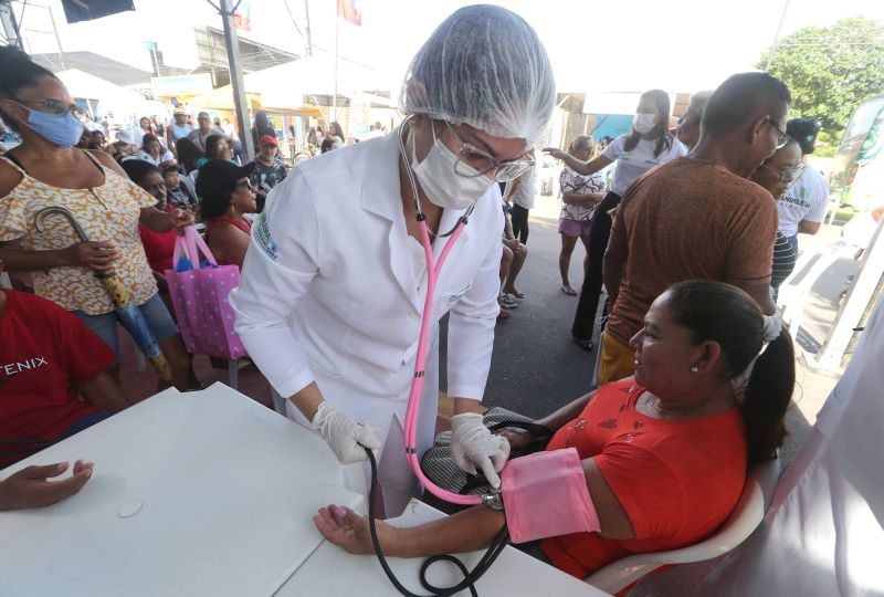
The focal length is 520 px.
> Does the blood pressure cuff at <547, 496> measure less than 30 cm from side to side? Reply YES or NO.
YES
> How far back from the lens is the eyeglasses at <486, 163> in cm?
86.2 cm
> Estimate the physical length of the pink handbag at <203, 299> from the picture. Give it in cm.
41.4 cm
